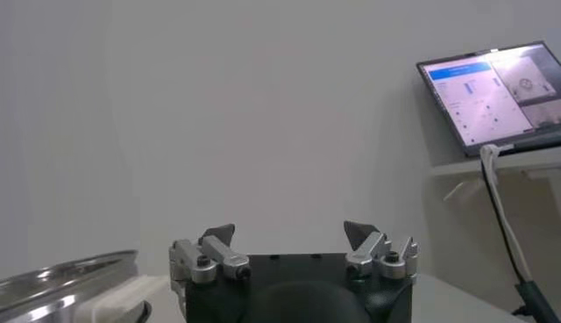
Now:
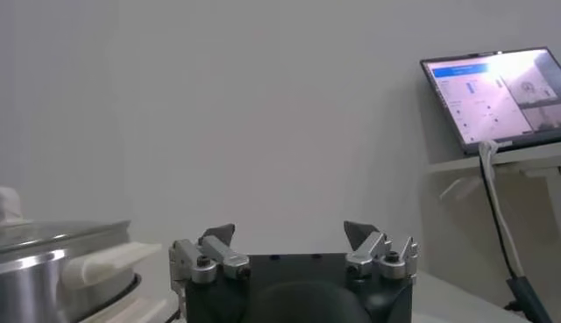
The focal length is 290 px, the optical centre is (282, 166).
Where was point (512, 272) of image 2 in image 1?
[519, 276]
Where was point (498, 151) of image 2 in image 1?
[499, 155]
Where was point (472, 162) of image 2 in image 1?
[474, 166]
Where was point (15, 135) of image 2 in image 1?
[16, 162]
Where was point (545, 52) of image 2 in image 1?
[542, 47]
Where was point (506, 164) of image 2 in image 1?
[508, 168]
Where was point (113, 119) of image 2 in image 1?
[112, 140]
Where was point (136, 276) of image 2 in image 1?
[145, 305]
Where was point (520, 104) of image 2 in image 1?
[519, 102]
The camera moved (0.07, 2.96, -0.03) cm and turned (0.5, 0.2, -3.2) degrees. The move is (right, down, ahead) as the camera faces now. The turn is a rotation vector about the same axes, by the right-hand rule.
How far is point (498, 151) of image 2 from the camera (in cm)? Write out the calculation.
Same point in image 1: (499, 155)
Lens distortion: small
With the camera's turn undone = (499, 155) rotated by (-0.5, -0.2, 3.2) degrees = (498, 170)
Disparity in y = 170 - 151 = 19 px
Pixels from centre = 170 - 166 = 4 px
Depth = (focal length * move down - pixels from centre * move ahead) / disparity = (290 * 2.96 - 4 * (-0.03)) / 19 = (858.4 - (-0.12)) / 19 = 858.52 / 19 = 45.2 cm
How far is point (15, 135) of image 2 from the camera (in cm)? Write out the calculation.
Same point in image 1: (16, 162)
Lens distortion: small
With the camera's turn undone = (16, 162) rotated by (-0.5, -0.2, 3.2) degrees = (15, 150)
Disparity in y = 150 - 135 = 15 px
Pixels from centre = 150 - 166 = -16 px
Depth = (focal length * move down - pixels from centre * move ahead) / disparity = (290 * 2.96 - (-16) * (-0.03)) / 15 = (858.4 - 0.48) / 15 = 857.92 / 15 = 57.2 cm
